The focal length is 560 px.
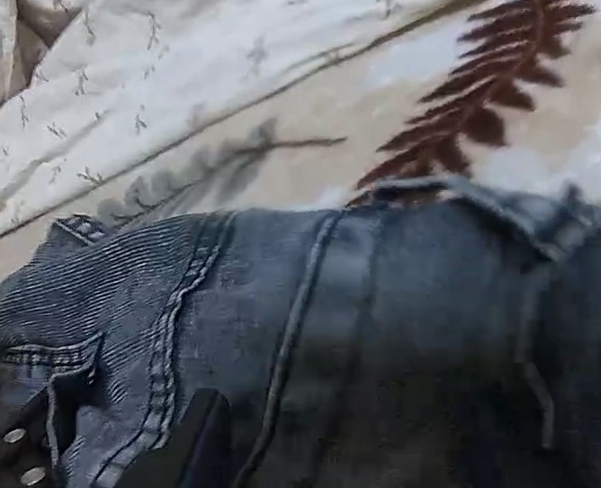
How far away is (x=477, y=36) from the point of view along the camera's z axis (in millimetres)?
237

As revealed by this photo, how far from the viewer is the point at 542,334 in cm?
11.1

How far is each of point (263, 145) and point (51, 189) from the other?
0.163 m

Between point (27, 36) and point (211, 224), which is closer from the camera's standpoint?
point (211, 224)

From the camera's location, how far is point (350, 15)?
0.270 metres

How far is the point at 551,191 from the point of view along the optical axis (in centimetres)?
17.1

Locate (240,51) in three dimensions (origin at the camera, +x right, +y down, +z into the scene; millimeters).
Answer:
(-34, -106, 291)

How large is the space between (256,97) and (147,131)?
0.070 metres

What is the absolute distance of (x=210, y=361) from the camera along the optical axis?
13.1 cm

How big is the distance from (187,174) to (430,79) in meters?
0.129

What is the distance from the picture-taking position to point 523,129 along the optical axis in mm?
192

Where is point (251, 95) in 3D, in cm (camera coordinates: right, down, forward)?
(-2.7, -7.8, 28.3)

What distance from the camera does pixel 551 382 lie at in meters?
0.103

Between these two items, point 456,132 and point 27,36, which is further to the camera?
point 27,36

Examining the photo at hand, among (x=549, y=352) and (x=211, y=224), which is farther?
(x=211, y=224)

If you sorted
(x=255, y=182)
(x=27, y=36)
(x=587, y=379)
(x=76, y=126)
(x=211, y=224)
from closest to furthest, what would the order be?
(x=587, y=379) < (x=211, y=224) < (x=255, y=182) < (x=76, y=126) < (x=27, y=36)

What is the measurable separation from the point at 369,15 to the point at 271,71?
0.059 metres

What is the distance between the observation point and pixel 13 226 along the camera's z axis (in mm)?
351

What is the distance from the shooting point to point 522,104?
19.9 centimetres

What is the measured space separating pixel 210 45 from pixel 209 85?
31 millimetres

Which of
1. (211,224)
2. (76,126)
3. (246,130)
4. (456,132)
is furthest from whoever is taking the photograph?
(76,126)

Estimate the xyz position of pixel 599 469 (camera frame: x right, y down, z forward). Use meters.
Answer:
(0.058, 0.044, 0.090)

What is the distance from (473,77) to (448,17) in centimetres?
5.5
